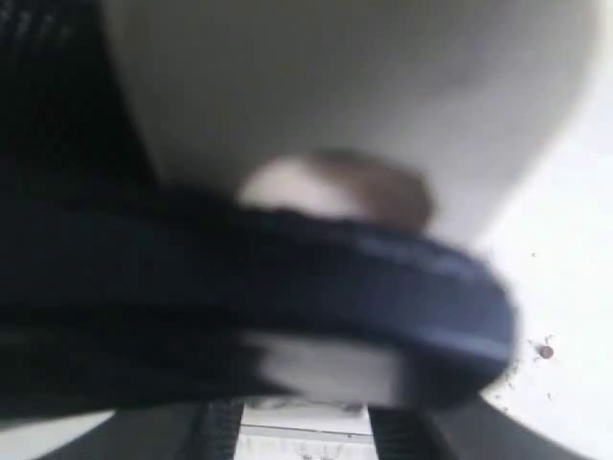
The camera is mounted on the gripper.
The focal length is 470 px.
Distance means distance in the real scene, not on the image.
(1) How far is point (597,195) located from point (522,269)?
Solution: 3.4 inches.
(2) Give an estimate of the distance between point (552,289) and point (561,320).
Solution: 0.8 inches.
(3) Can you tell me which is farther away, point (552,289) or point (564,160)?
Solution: Point (564,160).
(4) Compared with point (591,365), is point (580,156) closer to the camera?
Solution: No.
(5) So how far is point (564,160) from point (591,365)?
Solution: 6.2 inches.
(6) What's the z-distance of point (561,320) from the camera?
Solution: 12.1 inches.
